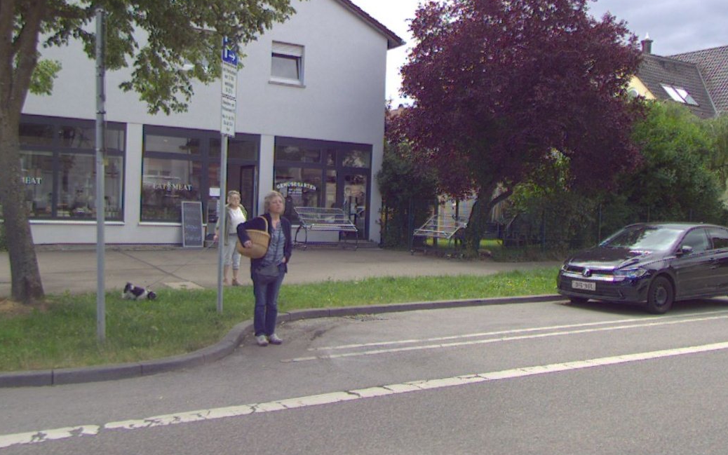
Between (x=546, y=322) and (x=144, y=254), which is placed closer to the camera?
(x=546, y=322)

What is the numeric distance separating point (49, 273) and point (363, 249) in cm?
894

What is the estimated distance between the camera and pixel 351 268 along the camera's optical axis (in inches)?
568

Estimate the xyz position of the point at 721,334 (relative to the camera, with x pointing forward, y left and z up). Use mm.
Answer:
(9268, -4525, -1300)

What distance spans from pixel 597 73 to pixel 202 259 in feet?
43.2

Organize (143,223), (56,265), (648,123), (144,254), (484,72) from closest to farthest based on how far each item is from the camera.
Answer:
(56,265), (144,254), (143,223), (484,72), (648,123)

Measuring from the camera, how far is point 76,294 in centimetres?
946

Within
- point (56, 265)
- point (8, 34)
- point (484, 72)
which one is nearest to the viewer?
point (8, 34)

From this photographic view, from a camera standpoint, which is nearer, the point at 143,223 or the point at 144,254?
the point at 144,254

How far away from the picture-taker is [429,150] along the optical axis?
23806 mm

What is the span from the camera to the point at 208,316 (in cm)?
854

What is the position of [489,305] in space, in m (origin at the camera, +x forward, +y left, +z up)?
(11.26, -1.98, -1.19)

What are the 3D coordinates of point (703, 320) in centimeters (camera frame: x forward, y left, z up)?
(1049, -487, -129)

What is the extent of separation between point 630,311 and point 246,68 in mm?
12065

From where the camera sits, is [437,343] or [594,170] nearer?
[437,343]

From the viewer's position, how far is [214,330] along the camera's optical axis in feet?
25.7

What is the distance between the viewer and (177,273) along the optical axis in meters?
12.6

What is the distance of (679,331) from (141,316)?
269 inches

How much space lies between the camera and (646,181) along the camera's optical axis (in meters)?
22.7

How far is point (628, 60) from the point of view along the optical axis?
813 inches

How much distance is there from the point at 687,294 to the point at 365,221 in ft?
32.5

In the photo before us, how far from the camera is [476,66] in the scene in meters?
19.2

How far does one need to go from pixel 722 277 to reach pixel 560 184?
11.0 meters
